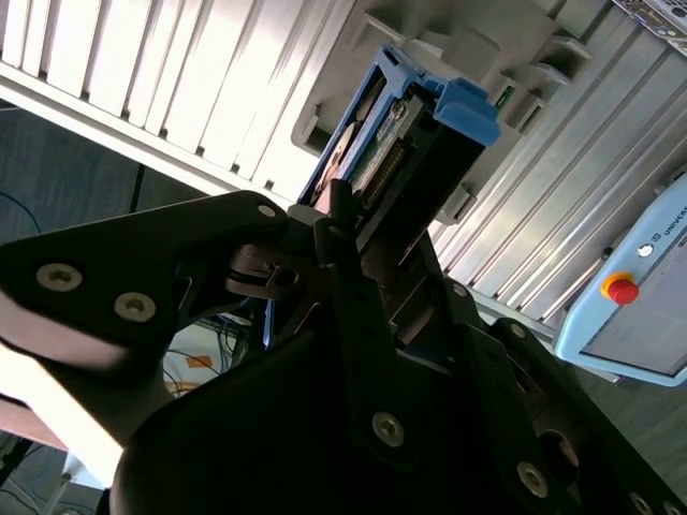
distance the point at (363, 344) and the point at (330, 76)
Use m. 0.37
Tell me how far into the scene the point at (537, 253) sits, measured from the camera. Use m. 0.51
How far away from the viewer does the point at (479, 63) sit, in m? 0.27
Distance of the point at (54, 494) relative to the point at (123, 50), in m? 2.47
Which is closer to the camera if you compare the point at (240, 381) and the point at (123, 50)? point at (240, 381)
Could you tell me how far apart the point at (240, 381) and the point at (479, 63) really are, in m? 0.27
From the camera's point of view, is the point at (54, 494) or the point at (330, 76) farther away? point at (54, 494)
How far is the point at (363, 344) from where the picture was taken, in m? 0.08
